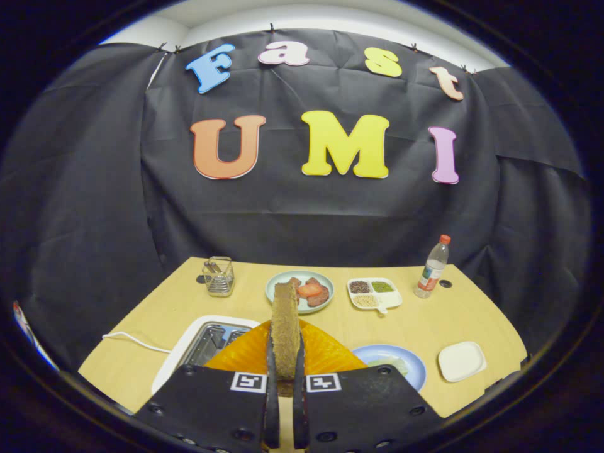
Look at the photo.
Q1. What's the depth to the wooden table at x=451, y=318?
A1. Looks like 40.7 centimetres.

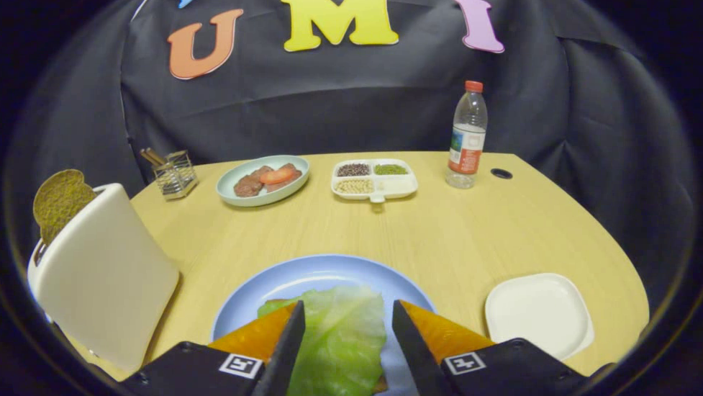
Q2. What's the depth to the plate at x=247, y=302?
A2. Looks like 19.7 centimetres.

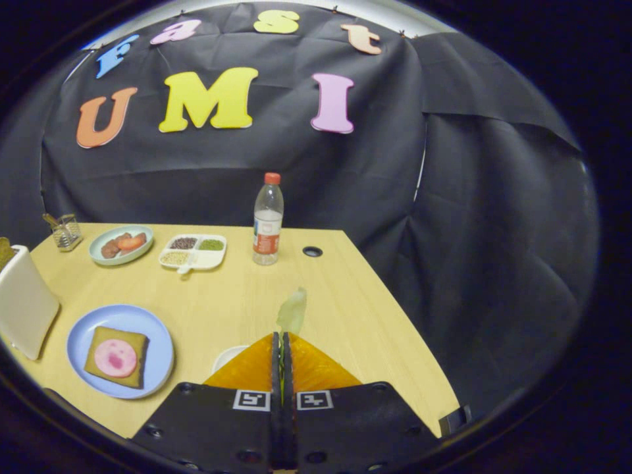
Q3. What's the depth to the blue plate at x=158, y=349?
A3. Looks like 19.9 centimetres.

